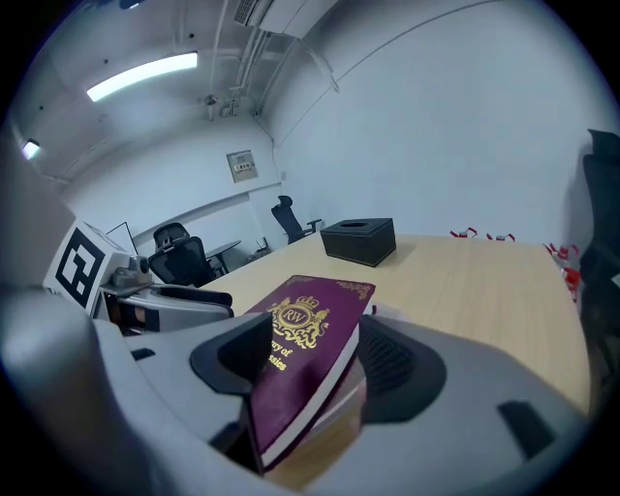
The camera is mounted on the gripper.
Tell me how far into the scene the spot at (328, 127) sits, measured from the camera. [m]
1.398 m
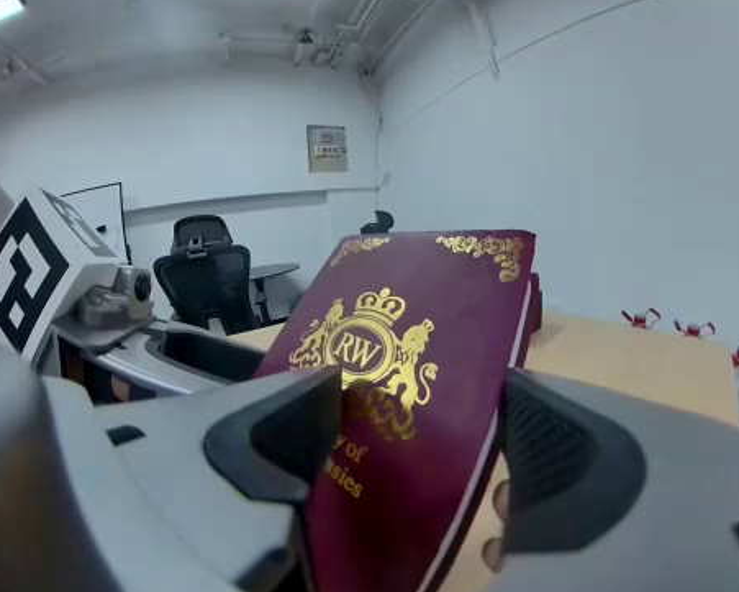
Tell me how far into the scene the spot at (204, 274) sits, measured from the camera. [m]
1.221 m
